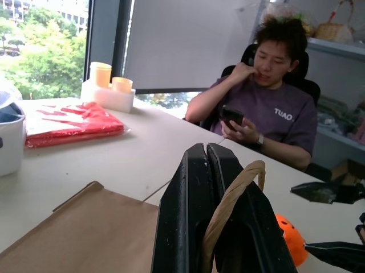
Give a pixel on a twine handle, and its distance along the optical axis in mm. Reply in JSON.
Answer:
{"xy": [231, 200], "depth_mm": 58}

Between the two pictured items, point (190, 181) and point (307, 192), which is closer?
point (190, 181)

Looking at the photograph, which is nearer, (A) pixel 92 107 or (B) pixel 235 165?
(B) pixel 235 165

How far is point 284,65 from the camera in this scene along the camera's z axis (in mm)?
886

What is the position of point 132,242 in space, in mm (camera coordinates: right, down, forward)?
(-61, 129, 271)

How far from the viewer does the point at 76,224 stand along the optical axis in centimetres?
27.3

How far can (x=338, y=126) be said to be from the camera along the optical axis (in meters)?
1.429

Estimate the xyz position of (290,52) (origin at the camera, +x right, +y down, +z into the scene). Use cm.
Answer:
(41.6, -32.7, 85.3)

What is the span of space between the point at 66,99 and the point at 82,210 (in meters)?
0.390

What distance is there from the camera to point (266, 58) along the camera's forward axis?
2.891 feet

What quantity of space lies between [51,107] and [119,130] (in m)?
0.163

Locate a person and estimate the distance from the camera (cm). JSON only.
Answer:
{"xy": [268, 108], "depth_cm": 95.8}

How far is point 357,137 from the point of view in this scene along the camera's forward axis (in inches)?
52.07

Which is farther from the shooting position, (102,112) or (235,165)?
(102,112)

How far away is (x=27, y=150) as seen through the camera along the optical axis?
1.275ft

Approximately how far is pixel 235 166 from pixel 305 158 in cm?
94.9

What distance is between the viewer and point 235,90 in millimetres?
1029

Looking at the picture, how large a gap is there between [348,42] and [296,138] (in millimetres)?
807

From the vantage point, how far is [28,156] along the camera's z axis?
1.234 feet
